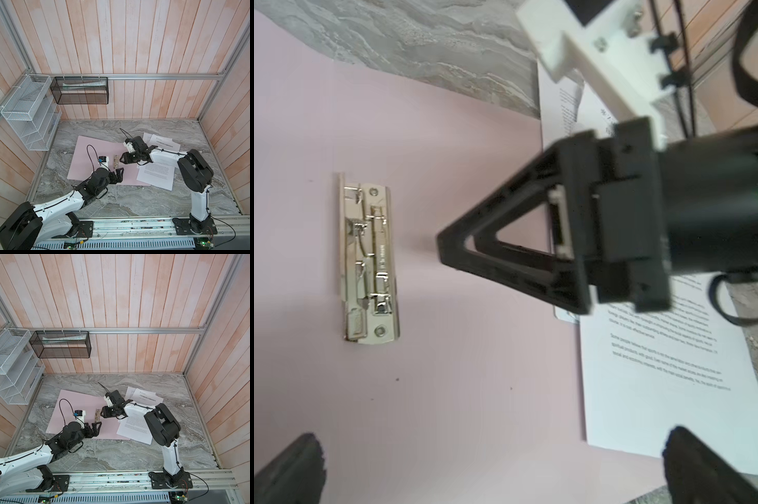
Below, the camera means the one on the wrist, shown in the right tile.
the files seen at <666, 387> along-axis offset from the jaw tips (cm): 14
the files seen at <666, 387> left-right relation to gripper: right
